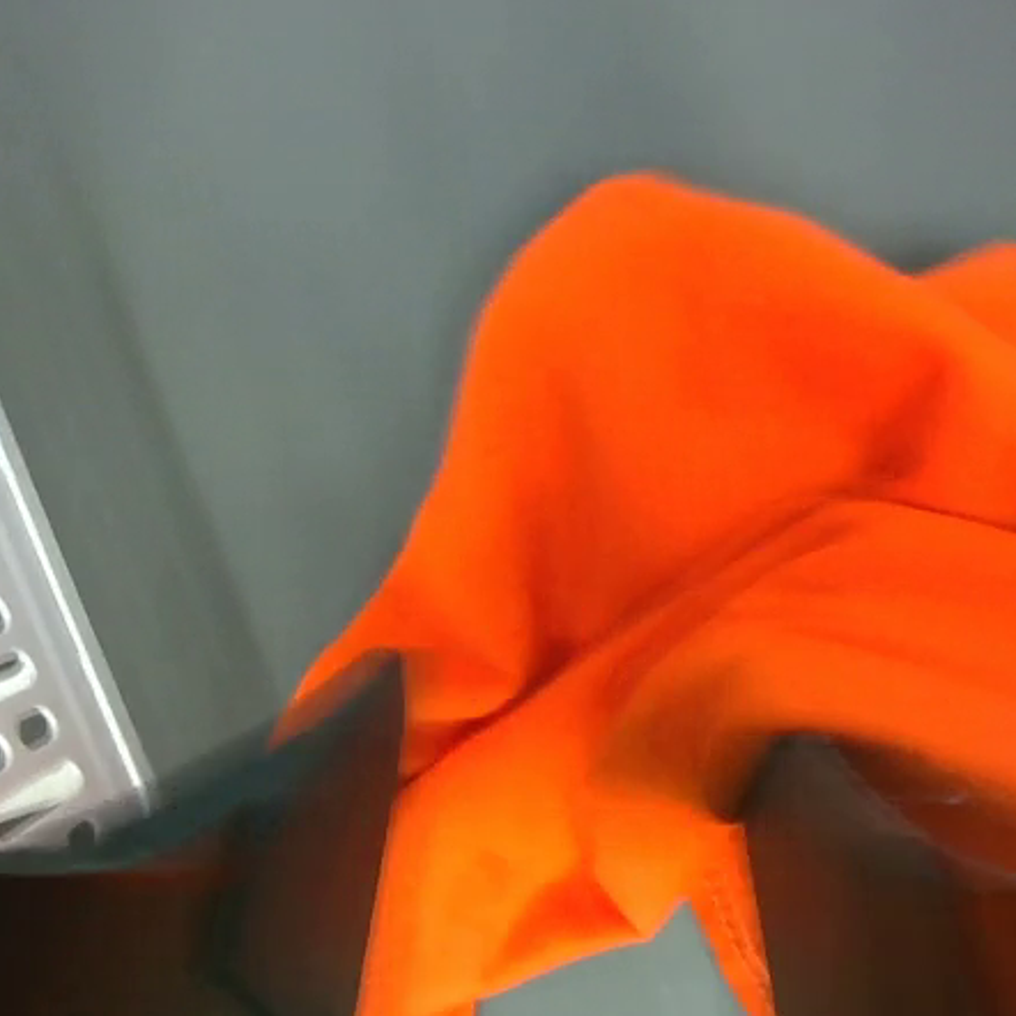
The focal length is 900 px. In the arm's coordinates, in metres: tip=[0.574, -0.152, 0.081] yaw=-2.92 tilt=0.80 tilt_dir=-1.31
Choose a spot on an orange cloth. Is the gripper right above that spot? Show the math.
Orange cloth: pixel (766, 483)
Spot straight below the gripper: (569, 641)
Offset right in the picture ≈ 0.037 m
Offset up in the picture ≈ 0.030 m
Picture right, in the arm's axes = (cos(yaw), sin(yaw)) = (cos(-2.92), sin(-2.92)) = (-0.976, -0.220)
Picture up, in the arm's axes = (-sin(yaw), cos(yaw)) = (0.220, -0.976)
Move = offset right × picture right + offset up × picture up = 0.037 × (-0.976, -0.220) + 0.030 × (0.220, -0.976) = (-0.030, -0.037) m
New position = tip + move = (0.574, -0.152) + (-0.030, -0.037) = (0.544, -0.189) m
Distance to move = √((-0.030)² + (-0.037)²) = 0.048 m
Lined up (within 0.02 m)? 0.048 ≥ 0.02, so no
